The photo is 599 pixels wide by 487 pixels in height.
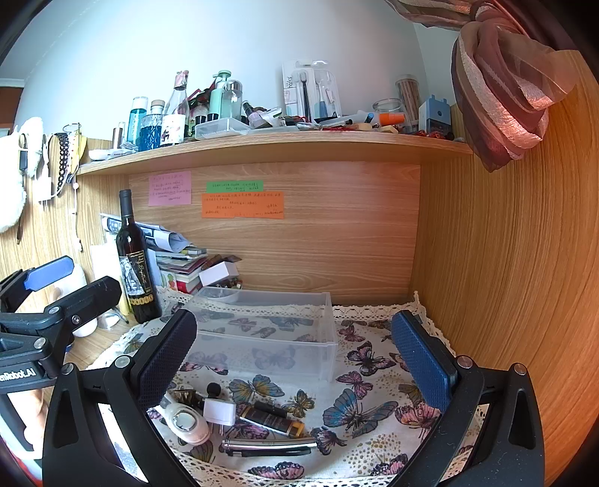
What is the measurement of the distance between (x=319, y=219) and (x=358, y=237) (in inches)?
3.92

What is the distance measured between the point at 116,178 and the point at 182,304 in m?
0.400

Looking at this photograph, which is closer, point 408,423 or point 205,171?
point 408,423

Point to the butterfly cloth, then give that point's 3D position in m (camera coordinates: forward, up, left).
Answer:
(359,408), at (0.241, -0.210, -0.087)

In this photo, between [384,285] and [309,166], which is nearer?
[309,166]

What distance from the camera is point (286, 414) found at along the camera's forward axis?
0.232m

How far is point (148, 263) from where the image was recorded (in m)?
0.424

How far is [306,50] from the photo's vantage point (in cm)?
42.5

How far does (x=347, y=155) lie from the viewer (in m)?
0.386

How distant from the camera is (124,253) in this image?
373 mm

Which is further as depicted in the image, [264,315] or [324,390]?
[264,315]

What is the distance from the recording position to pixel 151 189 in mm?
535

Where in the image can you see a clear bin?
[262,330]

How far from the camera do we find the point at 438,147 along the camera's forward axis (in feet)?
0.824

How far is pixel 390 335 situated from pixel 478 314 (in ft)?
0.622

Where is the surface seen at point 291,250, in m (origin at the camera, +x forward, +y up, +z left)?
(0.538, -0.006, 0.007)

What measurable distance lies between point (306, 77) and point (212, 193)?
0.346 meters

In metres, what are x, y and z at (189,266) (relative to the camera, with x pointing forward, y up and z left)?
(0.469, -0.041, 0.228)

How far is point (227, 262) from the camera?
0.514 m
